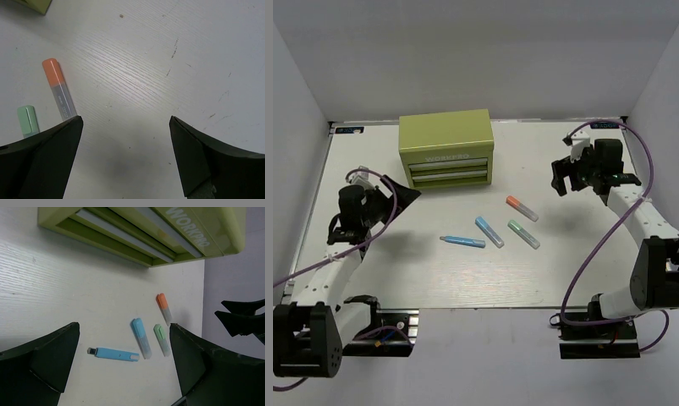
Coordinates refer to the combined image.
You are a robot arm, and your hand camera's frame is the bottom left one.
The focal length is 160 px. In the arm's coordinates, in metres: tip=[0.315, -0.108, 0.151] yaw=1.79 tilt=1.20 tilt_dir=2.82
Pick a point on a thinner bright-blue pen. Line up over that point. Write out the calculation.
Thinner bright-blue pen: pixel (113, 354)
Going straight down, the gripper lands at: (51, 322)
Offset right in the image ~ 0.120 m
Offset up in the image ~ -0.068 m
Image right, in the arm's axes = (cos(yaw), sin(yaw)) = (cos(1.79), sin(1.79)) = (-0.217, 0.976)
Image up, in the arm's axes = (-sin(yaw), cos(yaw)) = (-0.976, -0.217)
Move = offset right * image right + offset up * image up = 0.120 * (-0.217, 0.976) + (-0.068) * (-0.976, -0.217) = (0.040, 0.132) m
Goal = tip + move = (0.315, -0.108) + (0.040, 0.132) = (0.355, 0.024) m
Length of the move = sqrt(0.040**2 + 0.132**2) = 0.138 m
Lined up to begin with (within 0.02 m)? 0.138 >= 0.02, so no
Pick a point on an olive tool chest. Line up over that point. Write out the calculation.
Olive tool chest: pixel (136, 232)
Going straight down, the gripper lands at: (51, 322)
Offset right in the image ~ 0.086 m
Offset up in the image ~ 0.139 m
Image right, in the arm's axes = (cos(yaw), sin(yaw)) = (cos(1.79), sin(1.79)) = (-0.217, 0.976)
Image up, in the arm's axes = (-sin(yaw), cos(yaw)) = (-0.976, -0.217)
Move = offset right * image right + offset up * image up = 0.086 * (-0.217, 0.976) + 0.139 * (-0.976, -0.217) = (-0.154, 0.054) m
Goal = tip + move = (0.315, -0.108) + (-0.154, 0.054) = (0.161, -0.054) m
Length of the move = sqrt((-0.154)**2 + 0.054**2) = 0.163 m
Lined up to begin with (within 0.02 m)? 0.163 >= 0.02, so no
